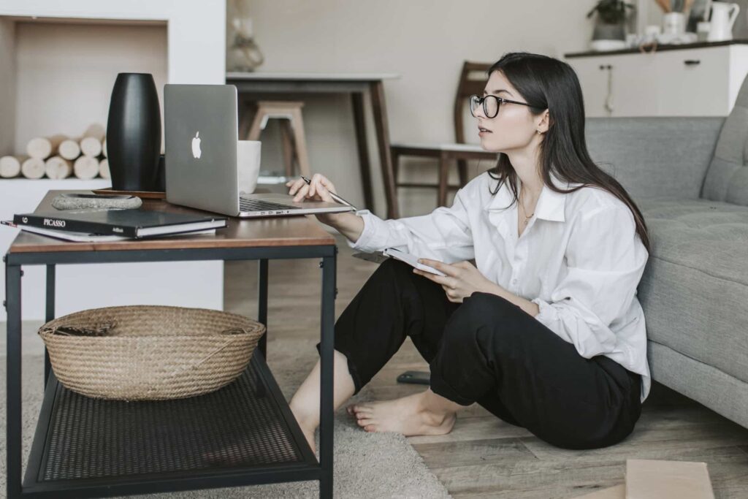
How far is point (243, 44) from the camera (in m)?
4.469
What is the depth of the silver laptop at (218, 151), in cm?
149.1
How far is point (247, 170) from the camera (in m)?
1.823
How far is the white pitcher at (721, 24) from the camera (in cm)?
441.0
